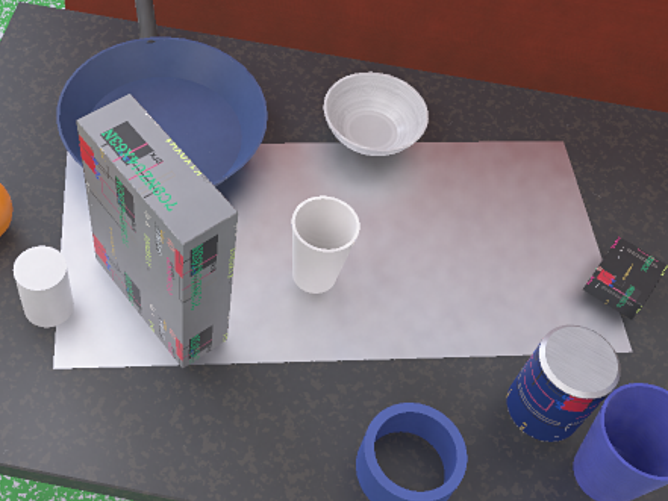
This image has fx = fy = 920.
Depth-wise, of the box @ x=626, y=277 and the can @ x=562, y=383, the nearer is the can.
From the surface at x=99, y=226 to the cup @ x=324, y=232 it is 24 cm.
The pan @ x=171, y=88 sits 111 cm from the camera.
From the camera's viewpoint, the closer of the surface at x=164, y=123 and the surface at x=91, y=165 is the surface at x=91, y=165.
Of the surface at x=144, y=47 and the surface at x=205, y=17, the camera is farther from the surface at x=205, y=17.
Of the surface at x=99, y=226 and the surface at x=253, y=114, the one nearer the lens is the surface at x=99, y=226.
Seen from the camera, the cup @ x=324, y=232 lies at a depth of 97 cm.
